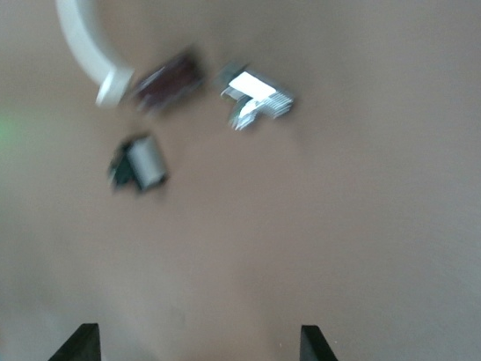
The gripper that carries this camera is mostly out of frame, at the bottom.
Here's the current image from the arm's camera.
Say the move that gets the fingers lined up with the white curved clip at pixel (98, 59). Use a full sentence.
=> For the TCP to aim directly at the white curved clip at pixel (98, 59), the required in-plane correction is 101 mm left and 189 mm up.
Along the gripper's forward direction, how far do the fingertips have left to the white curved clip at pixel (98, 59)? Use a full sentence.
=> Ignoring sideways offset, the white curved clip at pixel (98, 59) is ahead of the fingertips along the gripper's axis by 158 mm.
